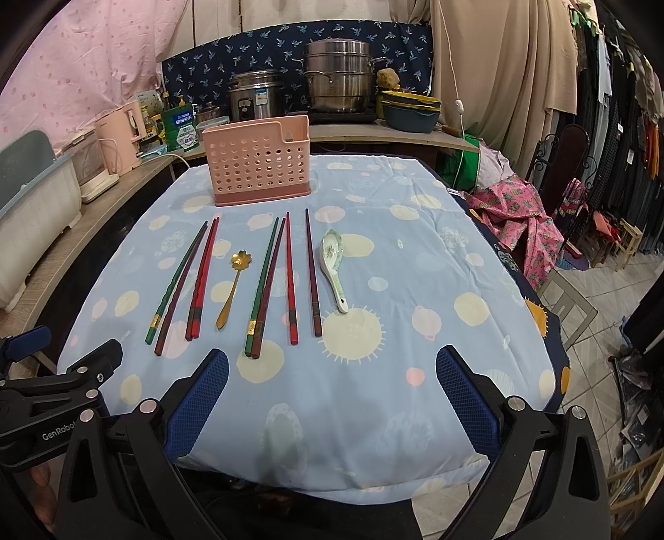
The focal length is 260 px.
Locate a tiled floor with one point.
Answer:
(602, 316)

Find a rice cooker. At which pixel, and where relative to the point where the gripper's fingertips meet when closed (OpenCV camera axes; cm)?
[255,98], offset (-32.3, -78.4, 70.7)

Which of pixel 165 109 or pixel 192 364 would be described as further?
pixel 165 109

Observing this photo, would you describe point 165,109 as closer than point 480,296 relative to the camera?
No

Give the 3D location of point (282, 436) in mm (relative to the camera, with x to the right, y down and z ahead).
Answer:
(-42, 128, 179)

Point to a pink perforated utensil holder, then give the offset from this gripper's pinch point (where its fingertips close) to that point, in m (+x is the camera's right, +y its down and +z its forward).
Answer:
(259, 166), offset (-0.128, -0.230, 0.273)

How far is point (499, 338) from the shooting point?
24.0 cm

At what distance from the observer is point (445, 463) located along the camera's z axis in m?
0.161

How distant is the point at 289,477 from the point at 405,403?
0.117m

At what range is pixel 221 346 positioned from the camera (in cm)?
23.8

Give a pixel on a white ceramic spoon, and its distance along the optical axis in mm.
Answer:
(334, 266), 319 mm

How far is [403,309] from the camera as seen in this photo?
0.273 metres

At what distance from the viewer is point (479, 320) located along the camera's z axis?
26.0 cm

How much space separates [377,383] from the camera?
0.704ft

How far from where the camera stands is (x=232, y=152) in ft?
1.225

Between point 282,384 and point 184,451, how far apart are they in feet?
0.511

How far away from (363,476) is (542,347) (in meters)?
0.245

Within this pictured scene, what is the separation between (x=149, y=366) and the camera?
0.212 metres

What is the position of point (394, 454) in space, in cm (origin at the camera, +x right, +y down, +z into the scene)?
(4.9, 14.1, 16.9)

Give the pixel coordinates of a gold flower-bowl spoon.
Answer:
(233,287)

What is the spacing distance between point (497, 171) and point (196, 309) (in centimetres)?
114.1

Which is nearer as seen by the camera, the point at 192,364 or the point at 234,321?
the point at 192,364
